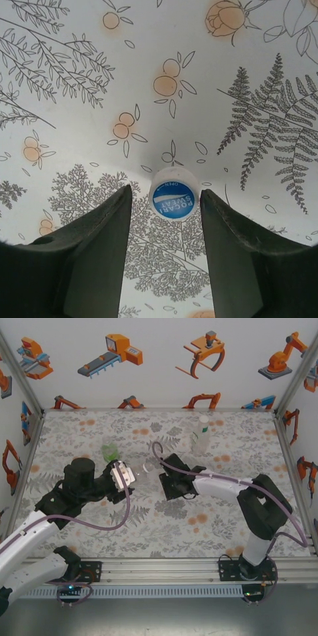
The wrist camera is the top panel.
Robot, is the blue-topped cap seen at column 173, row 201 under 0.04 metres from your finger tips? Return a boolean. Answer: True
